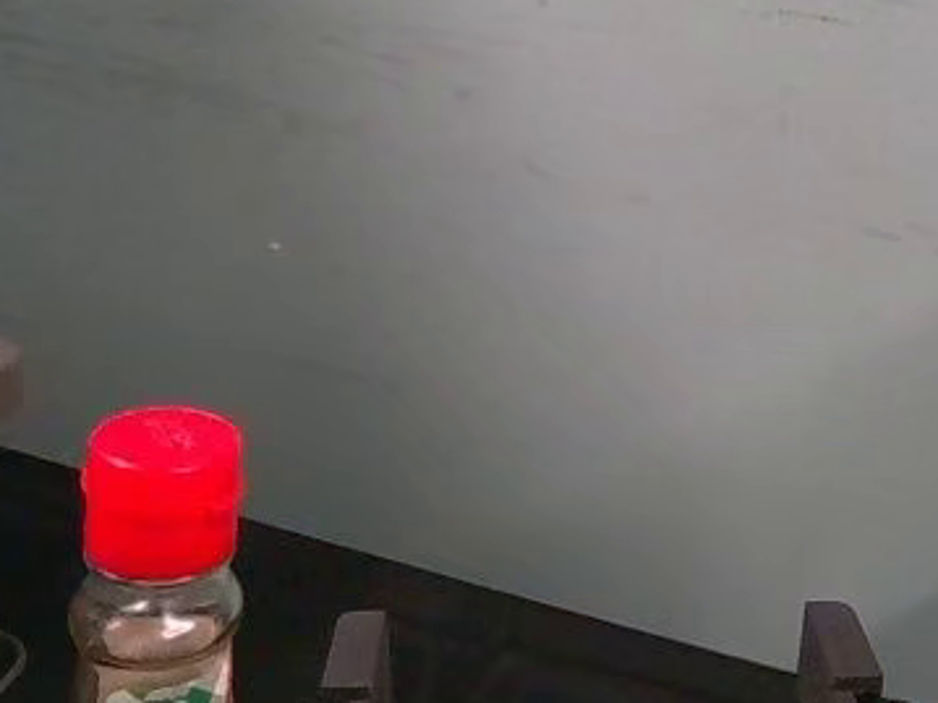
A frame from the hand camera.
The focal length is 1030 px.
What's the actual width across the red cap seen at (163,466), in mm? 29 millimetres
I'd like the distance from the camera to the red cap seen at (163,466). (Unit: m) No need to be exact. 0.19 metres
